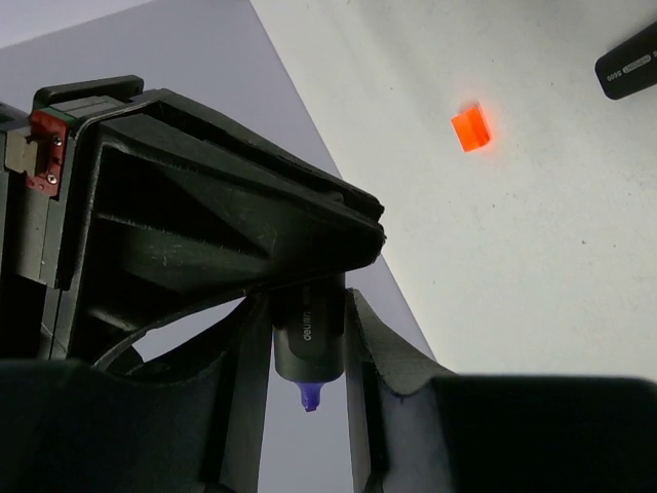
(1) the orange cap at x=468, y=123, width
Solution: 23 mm
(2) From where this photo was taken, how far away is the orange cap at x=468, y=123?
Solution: 320 mm
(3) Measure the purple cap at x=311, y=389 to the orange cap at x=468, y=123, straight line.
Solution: 258 mm
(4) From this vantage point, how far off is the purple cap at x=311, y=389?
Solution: 150 mm
